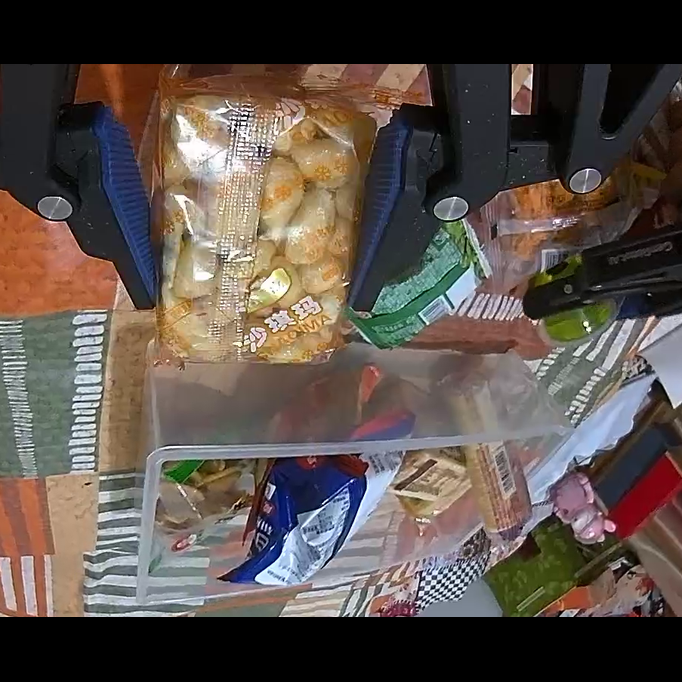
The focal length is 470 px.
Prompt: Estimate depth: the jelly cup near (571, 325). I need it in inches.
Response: 10.5

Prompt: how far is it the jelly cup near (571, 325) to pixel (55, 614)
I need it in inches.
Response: 20.3

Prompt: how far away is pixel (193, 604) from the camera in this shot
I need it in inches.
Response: 15.5

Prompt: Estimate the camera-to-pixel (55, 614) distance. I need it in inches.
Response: 13.5

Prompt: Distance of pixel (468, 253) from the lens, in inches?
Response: 8.5

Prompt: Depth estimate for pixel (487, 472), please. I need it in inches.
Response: 10.7

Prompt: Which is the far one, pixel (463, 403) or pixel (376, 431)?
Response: pixel (463, 403)

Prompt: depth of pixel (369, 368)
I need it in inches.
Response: 9.7

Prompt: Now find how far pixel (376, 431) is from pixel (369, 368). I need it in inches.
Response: 1.9

